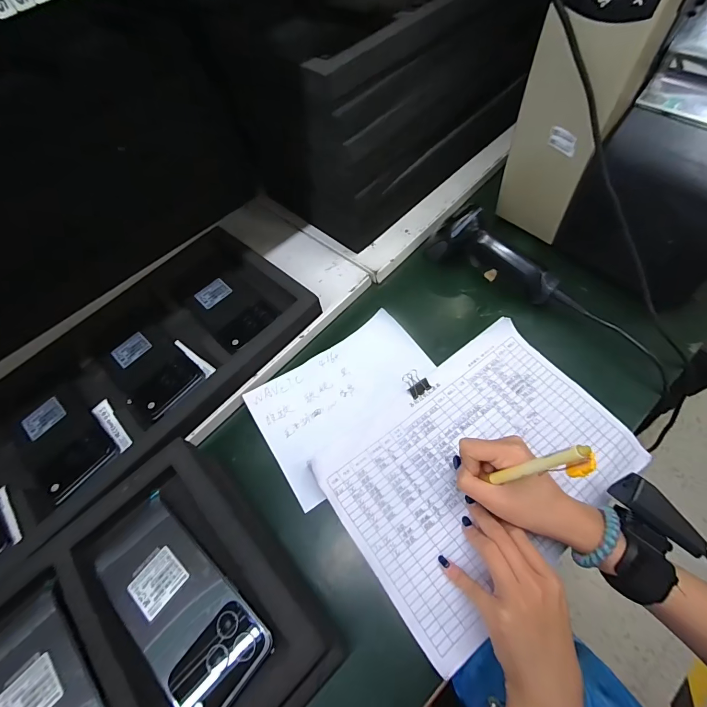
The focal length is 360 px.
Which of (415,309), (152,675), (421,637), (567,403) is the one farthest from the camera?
(415,309)

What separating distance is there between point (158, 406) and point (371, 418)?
23.4cm

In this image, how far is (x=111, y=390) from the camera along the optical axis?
1.391ft

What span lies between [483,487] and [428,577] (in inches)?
3.85

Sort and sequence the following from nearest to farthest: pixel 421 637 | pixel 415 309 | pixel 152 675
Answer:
pixel 152 675, pixel 421 637, pixel 415 309

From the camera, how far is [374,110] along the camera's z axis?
0.370m

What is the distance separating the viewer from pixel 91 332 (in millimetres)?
449

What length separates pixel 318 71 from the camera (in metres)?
0.316

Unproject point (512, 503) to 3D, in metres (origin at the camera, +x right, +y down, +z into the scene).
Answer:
(0.136, 0.127, 0.309)

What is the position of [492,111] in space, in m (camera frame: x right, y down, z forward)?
(0.204, -0.355, 0.512)

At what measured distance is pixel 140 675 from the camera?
274 millimetres

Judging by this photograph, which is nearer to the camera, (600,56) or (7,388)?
(600,56)

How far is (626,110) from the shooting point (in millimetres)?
332

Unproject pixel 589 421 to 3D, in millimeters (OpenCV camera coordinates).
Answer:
(250, 70, 378)

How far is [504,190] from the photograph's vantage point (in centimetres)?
46.2

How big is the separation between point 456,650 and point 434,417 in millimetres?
199

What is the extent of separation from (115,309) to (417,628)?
494mm

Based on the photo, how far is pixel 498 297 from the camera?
0.467m

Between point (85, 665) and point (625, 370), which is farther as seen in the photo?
point (625, 370)

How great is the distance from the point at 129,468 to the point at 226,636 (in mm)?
171

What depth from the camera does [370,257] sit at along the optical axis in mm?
494

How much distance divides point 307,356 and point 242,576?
0.782 feet
